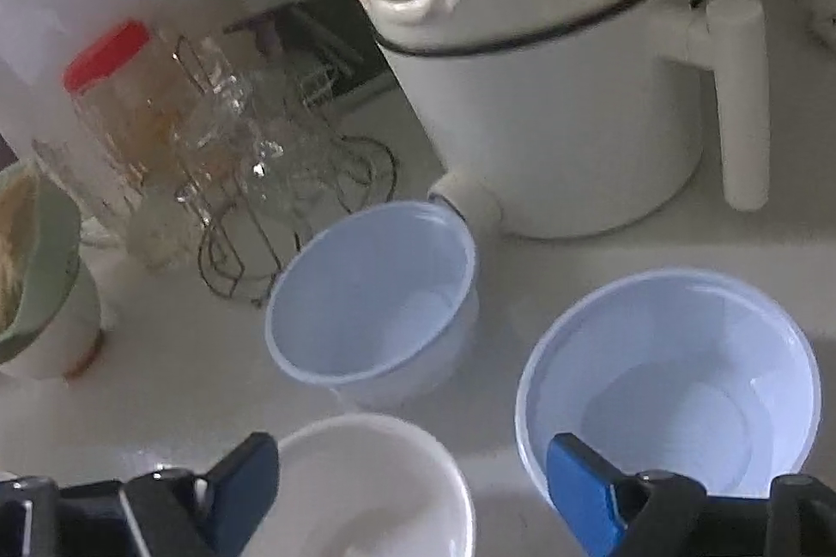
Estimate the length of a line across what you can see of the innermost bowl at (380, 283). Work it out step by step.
Real size ≈ 11.7 cm
Edges: (276, 360), (463, 226)
Size in pixels = √((463 − 276)² + (360 − 226)²) = 230 px
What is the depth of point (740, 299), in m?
0.236
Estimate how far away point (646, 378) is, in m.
0.275
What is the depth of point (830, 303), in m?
0.256
